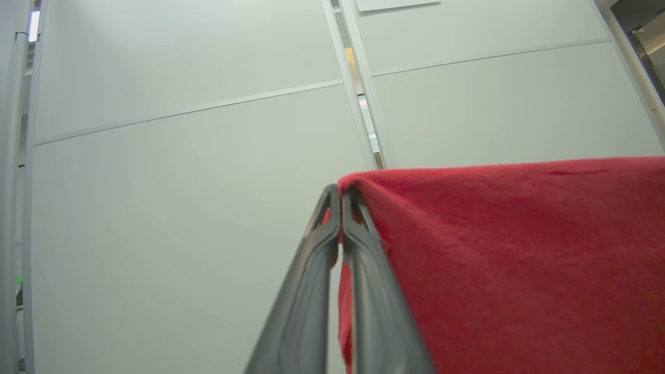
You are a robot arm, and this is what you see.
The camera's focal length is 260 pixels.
**Point (172, 284) closer than point (436, 74)?**
yes

**Give me the direct distance from point (551, 91) to point (254, 105). Answer in centimeters.**
approx. 82.9 cm

**does point (227, 123) sit further than 110 cm away from the lens**
no

**Estimate the distance that separates point (201, 173) and point (172, 284). Answer in centimeters.**
approx. 26.4 cm

**how far away is point (551, 91) from the camera in this shot
Answer in centimeters.**
approx. 70.0 cm

